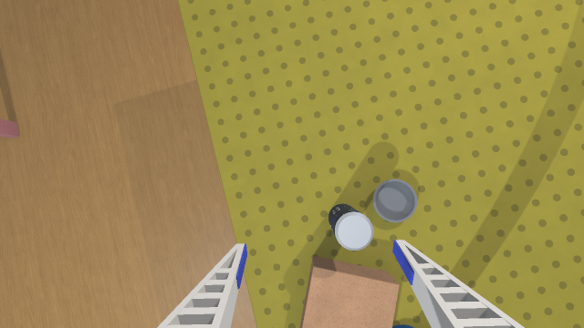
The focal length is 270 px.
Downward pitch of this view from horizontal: 85°
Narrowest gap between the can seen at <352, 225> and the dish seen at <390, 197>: 31 mm
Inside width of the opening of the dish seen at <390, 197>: 69 mm
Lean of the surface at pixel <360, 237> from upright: 90°
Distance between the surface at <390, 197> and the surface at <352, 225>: 160 mm
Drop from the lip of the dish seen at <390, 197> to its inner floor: 17 mm
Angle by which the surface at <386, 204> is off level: 1°
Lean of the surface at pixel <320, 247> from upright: 90°
